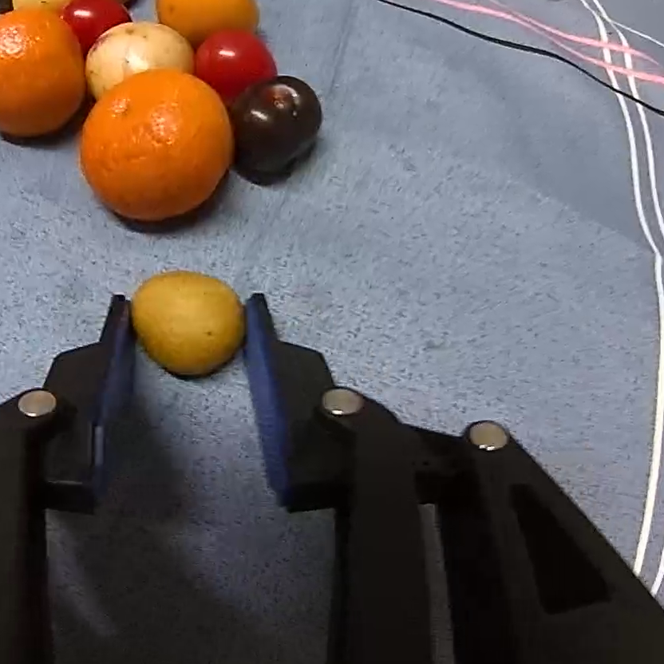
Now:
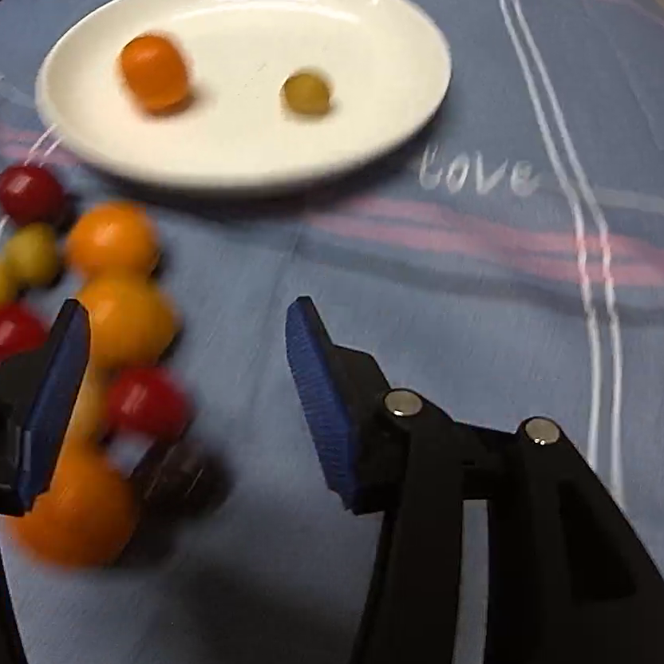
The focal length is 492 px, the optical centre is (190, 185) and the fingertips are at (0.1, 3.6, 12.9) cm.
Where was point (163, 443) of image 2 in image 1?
[255, 84]
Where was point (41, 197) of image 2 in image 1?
out of view
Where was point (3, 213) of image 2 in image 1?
out of view
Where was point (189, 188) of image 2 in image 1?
out of view
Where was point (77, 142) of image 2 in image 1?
out of view
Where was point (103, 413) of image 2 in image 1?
[197, 61]
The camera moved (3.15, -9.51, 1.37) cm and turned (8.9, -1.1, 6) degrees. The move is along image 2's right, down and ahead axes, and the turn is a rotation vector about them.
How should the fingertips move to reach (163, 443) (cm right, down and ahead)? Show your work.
Same point in image 1: (255, 84)
Lens distortion: too large to triangulate
Estimated depth ≈ 14.2 cm
Right of the camera ≈ -0.9 cm
Down from the camera ≈ 8.3 cm
From the fingertips = (right, down, depth) − fingertips = (-0.9, 8.3, 14.2) − (0.1, 3.6, 12.9) = (-1.0, 4.7, 1.3) cm
Would the fingertips close on that exact spot? no
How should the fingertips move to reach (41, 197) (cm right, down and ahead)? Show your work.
Same point in image 1: out of view, so can't triangulate
Estimated depth ≈ 23.0 cm
Right of the camera ≈ -7.2 cm
Down from the camera ≈ 0.6 cm
From the fingertips = (right, down, depth) − fingertips = (-7.2, 0.6, 23.0) − (0.1, 3.6, 12.9) = (-7.3, -3.0, 10.1) cm
Would the fingertips close on that exact spot? no
